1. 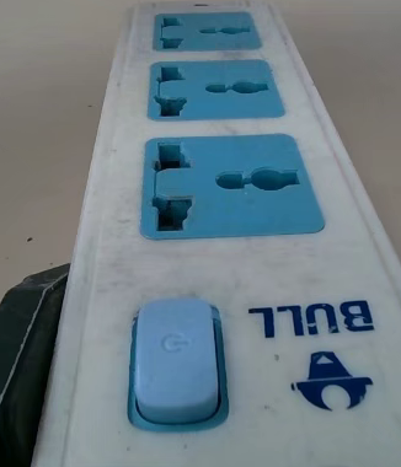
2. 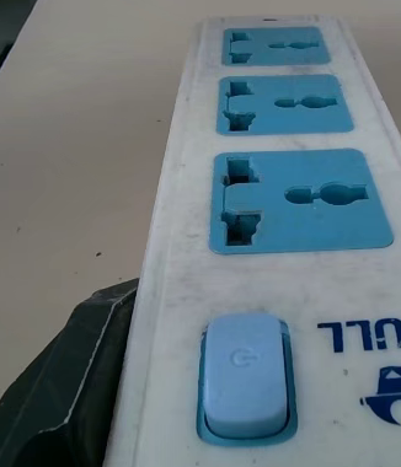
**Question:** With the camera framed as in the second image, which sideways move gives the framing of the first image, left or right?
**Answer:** right

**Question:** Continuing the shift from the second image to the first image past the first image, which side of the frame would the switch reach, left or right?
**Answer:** left

